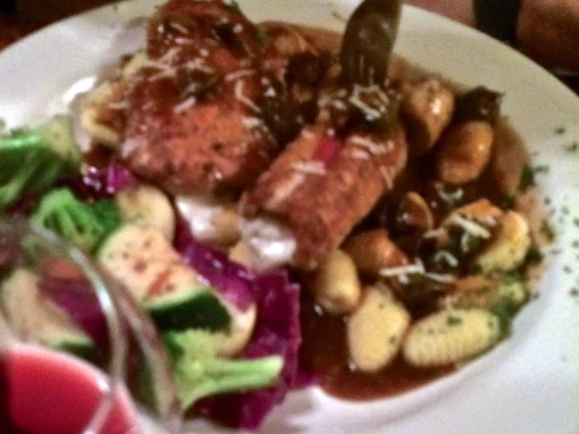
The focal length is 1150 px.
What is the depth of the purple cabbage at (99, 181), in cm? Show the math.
Endpoints: (62, 185), (132, 173)
Actual size ≈ 3.0 cm
Size in the image = √((132 - 62)² + (185 - 173)²) = 71 px
Depth = focal length × actual size / size in the image = 1150 × 3.0 / 71 = 48.6 cm
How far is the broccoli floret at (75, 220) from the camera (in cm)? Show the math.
Endpoints: (44, 194), (111, 233)
Actual size ≈ 3.0 cm
Size in the image = √((111 - 44)² + (233 - 194)²) = 78 px
Depth = focal length × actual size / size in the image = 1150 × 3.0 / 78 = 44.2 cm
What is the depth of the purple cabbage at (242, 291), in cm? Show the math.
Endpoints: (182, 222), (206, 419)
Actual size ≈ 7.5 cm
Size in the image = √((206 - 182)² + (419 - 222)²) = 198 px
Depth = focal length × actual size / size in the image = 1150 × 7.5 / 198 = 43.6 cm
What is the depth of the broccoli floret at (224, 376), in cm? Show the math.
Endpoints: (173, 367), (283, 367)
Actual size ≈ 3.8 cm
Size in the image = 283 - 173 = 110 px
Depth = focal length × actual size / size in the image = 1150 × 3.8 / 110 = 39.7 cm
